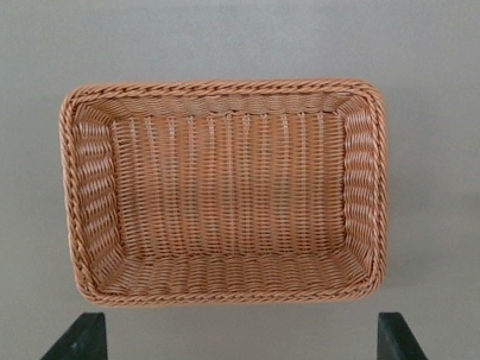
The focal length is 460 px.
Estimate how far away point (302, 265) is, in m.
0.543
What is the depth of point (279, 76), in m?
0.539
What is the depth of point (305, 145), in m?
0.545
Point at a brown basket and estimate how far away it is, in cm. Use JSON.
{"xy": [219, 190], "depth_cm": 54.9}
